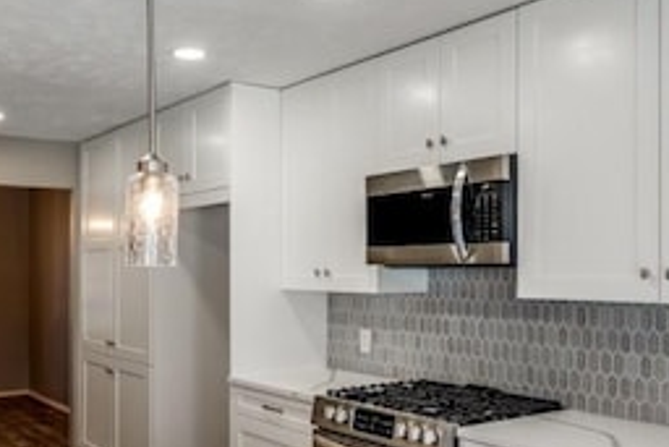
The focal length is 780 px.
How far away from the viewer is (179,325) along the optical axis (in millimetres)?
4742

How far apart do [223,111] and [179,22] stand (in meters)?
1.03

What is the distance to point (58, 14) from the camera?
2.94 metres

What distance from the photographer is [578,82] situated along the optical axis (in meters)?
2.75

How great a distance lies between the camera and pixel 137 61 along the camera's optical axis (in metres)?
3.60

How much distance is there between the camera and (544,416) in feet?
9.55

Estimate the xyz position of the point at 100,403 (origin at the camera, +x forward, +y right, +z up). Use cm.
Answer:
(538, -169, -130)

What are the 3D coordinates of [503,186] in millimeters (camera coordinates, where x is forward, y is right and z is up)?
(2920, 608, 128)

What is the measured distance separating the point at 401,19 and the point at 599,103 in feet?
2.77

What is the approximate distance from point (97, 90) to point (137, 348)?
1651 millimetres

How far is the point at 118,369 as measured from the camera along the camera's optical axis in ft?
16.6

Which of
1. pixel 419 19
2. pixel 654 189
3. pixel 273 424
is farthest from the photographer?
pixel 273 424

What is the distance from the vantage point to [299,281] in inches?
157

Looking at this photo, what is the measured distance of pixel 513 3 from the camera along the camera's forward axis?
2.94 meters

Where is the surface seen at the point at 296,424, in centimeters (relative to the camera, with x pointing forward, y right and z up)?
(350, -18, -93)

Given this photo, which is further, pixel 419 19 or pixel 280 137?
pixel 280 137

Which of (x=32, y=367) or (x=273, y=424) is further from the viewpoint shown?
(x=32, y=367)

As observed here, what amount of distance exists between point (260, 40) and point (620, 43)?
1.43 meters

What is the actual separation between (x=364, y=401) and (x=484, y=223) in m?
0.86

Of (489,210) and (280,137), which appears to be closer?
(489,210)

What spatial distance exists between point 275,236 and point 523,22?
1739 millimetres

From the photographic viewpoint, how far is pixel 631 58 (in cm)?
261

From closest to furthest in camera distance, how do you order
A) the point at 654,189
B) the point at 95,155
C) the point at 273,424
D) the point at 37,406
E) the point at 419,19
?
the point at 654,189, the point at 419,19, the point at 273,424, the point at 95,155, the point at 37,406
